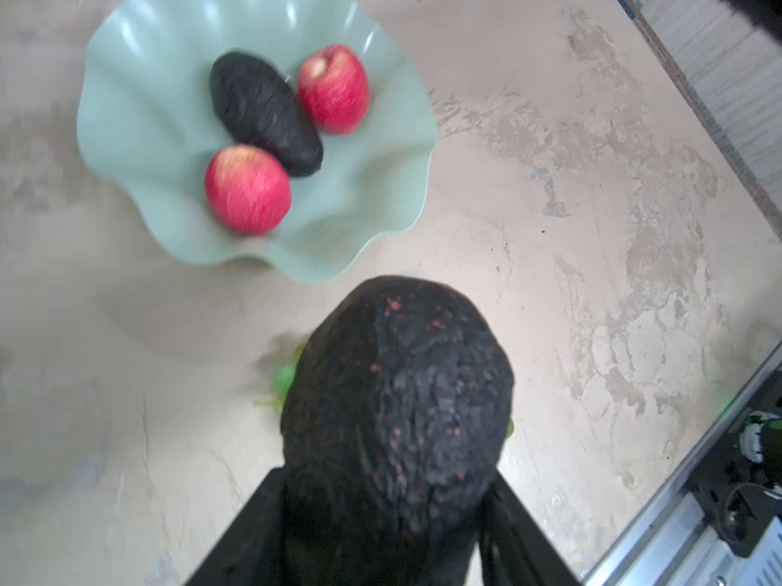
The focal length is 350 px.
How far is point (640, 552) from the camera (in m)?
0.286
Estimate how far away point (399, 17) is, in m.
0.376
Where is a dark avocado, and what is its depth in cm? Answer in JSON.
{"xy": [263, 116], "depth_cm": 24.1}
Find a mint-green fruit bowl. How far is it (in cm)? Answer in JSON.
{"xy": [152, 133], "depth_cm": 23.3}
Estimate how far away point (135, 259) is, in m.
0.244
